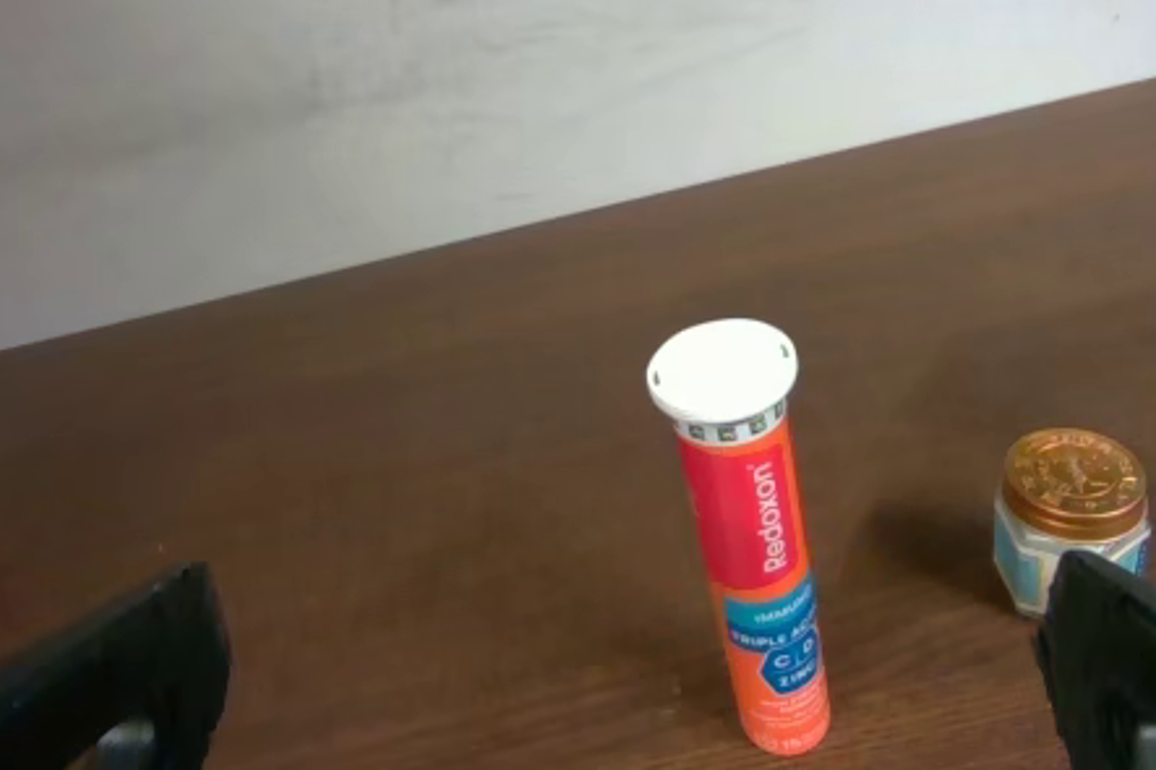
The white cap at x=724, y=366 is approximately 3 centimetres in width.
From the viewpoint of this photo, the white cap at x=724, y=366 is 18 centimetres away.
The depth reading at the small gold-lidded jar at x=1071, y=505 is 24 centimetres.
